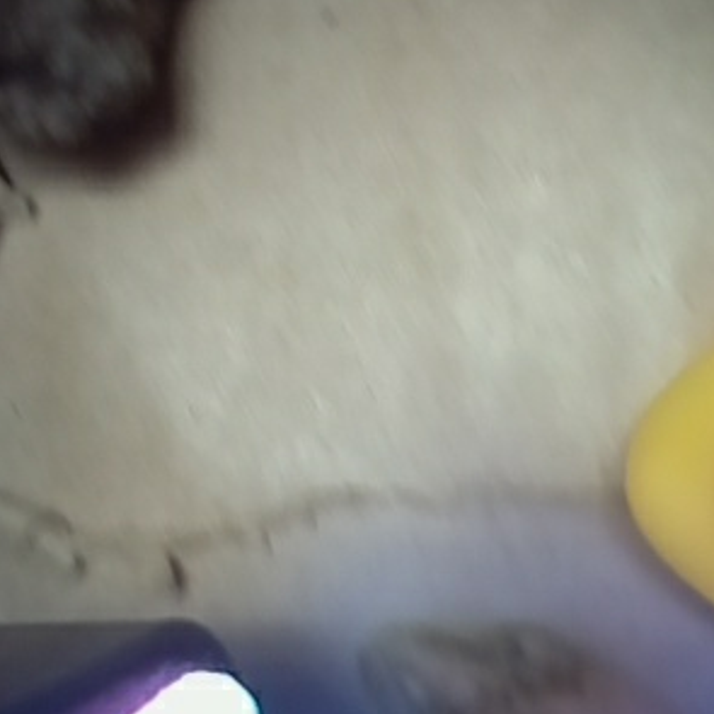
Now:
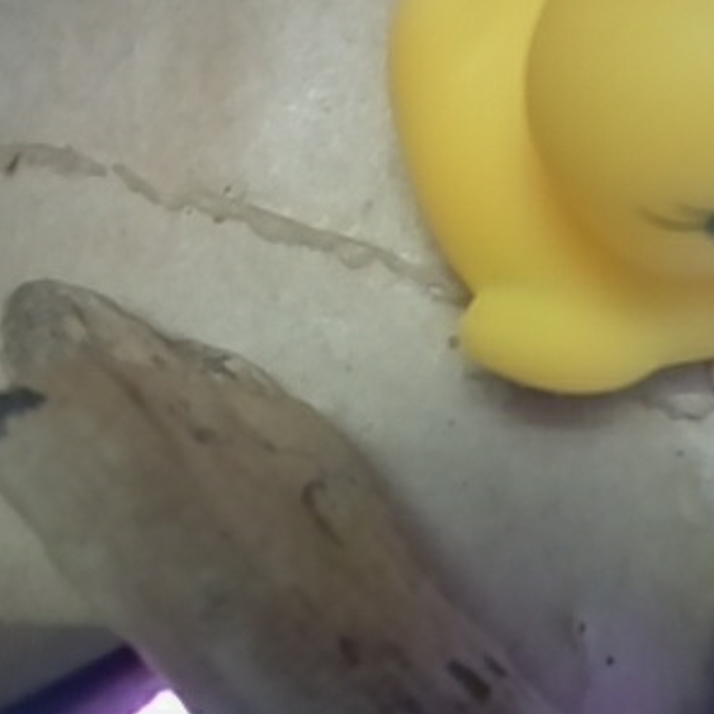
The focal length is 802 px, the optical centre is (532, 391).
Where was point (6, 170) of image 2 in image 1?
[308, 523]
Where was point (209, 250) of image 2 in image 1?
[492, 539]
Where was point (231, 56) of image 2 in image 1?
[458, 381]
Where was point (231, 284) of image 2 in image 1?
[518, 560]
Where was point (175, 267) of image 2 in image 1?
[470, 560]
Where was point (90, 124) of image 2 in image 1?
[364, 467]
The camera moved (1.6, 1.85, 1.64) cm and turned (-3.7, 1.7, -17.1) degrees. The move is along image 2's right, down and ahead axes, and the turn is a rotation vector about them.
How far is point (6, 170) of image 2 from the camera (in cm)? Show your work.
Same point in image 1: (308, 523)
Lens distortion: too large to triangulate
Depth by eye ≈ 6.3 cm
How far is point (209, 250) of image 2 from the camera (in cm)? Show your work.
Same point in image 1: (492, 539)
Lens distortion: small
Without the rotation = (492, 539) rotated by (3.7, -1.7, 17.1) degrees = (435, 465)
Parallax in x = 435 − 209 = 226 px
Pixels from centre = 435 − 532 = -97 px
Depth = (focal length × move right − pixels from centre × move ahead) ÷ parallax = (802 × 1.6 − (-97) × 1.64) ÷ 226 = (1283.2 − (-159.08)) ÷ 226 = 1442.28 ÷ 226 = 6.4 cm
